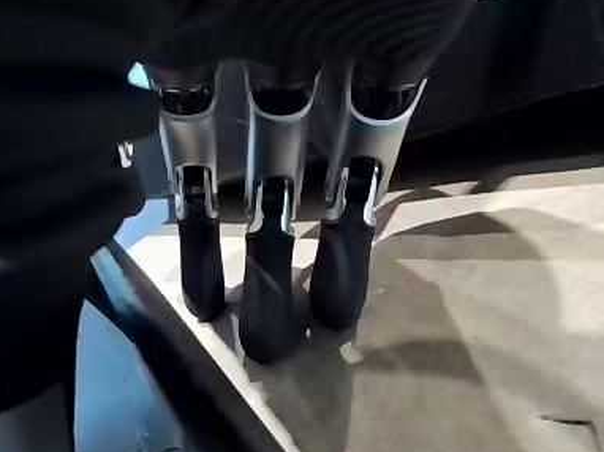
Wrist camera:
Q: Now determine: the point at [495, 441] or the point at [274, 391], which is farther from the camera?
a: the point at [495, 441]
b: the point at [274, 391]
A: b: the point at [274, 391]
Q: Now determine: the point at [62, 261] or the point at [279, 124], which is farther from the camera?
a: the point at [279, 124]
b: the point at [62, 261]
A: a: the point at [279, 124]
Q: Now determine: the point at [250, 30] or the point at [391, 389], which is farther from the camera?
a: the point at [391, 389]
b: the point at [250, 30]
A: a: the point at [391, 389]
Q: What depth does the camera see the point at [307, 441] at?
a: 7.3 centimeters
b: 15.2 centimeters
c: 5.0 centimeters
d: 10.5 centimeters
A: d: 10.5 centimeters
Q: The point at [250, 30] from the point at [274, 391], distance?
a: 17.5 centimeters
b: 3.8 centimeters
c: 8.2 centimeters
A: c: 8.2 centimeters
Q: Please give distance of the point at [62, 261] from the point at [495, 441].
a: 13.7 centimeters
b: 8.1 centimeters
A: b: 8.1 centimeters
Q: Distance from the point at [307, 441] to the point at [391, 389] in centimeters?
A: 2.2 centimeters.
